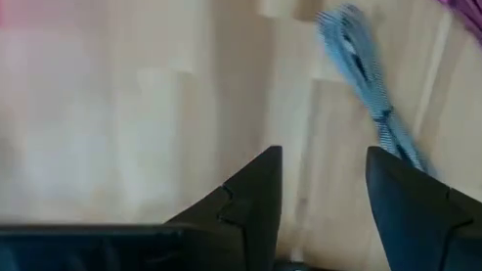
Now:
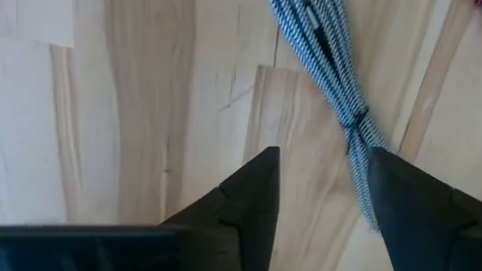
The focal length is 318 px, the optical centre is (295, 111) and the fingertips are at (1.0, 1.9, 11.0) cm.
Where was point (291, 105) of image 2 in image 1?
[337, 106]
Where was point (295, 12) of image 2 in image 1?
[338, 43]
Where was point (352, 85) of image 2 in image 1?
[380, 92]
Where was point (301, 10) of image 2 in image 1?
[342, 42]
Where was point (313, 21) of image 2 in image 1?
[351, 49]
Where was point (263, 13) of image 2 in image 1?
[316, 45]
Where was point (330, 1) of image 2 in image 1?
[363, 36]
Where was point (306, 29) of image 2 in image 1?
[346, 55]
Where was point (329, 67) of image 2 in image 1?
[363, 79]
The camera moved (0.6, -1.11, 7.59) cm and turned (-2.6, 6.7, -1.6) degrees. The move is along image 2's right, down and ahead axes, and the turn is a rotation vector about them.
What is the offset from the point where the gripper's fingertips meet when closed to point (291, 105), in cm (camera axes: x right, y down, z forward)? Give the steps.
In image 1: (337, 106)
Lens distortion: small
Corrected for the turn = (337, 106) rotated by (2.6, -6.7, 1.6) degrees = (300, 92)
Parallax in y = 92 - 105 = -13 px
Pixels from centre = 92 - 111 = -19 px
Depth = (focal length * move down - pixels from centre * move ahead) / parallax = (318 * (-1.11) - (-19) * 7.59) / (-13) = (-352.98 - (-144.21)) / (-13) = -208.77 / (-13) = 16.1 cm
Right of the camera = (x - centre x) * depth / focal length = (291 - 295) * 16.1 / 318 = -0.2 cm
Down from the camera = (y - centre y) * depth / focal length = (105 - 111) * 16.1 / 318 = -0.3 cm
From the fingertips = (right, down, depth) - fingertips = (-0.2, -0.3, 16.1) - (1.0, 1.9, 11.0) = (-1.2, -2.2, 5.1) cm
Is that point where the fingertips would close? no
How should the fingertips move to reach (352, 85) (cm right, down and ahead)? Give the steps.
In image 1: (380, 92)
Lens distortion: small, but the parallax is too slight for a reliable depth
Estimated depth: about 15.9 cm
Right of the camera = (x - centre x) * depth / focal length = (352 - 295) * 15.9 / 318 = 2.9 cm
Down from the camera = (y - centre y) * depth / focal length = (85 - 111) * 15.9 / 318 = -1.3 cm
From the fingertips = (right, down, depth) - fingertips = (2.9, -1.3, 15.9) - (1.0, 1.9, 11.0) = (1.9, -3.2, 4.9) cm
Is that point where the fingertips would close? no
